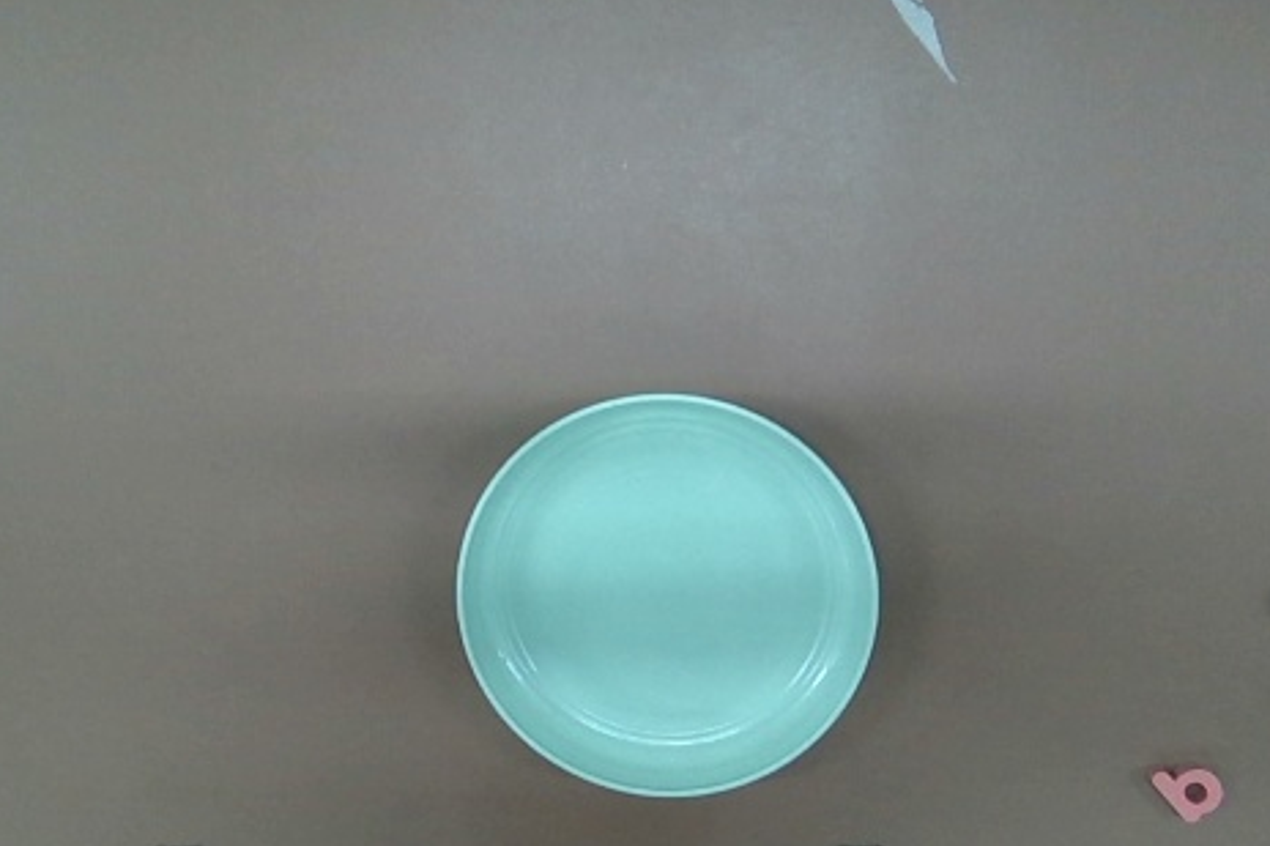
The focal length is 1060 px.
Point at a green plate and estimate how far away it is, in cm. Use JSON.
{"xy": [671, 587], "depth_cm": 52.2}
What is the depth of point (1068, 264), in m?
0.48
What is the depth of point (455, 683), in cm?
54.6
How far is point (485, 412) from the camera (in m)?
0.52
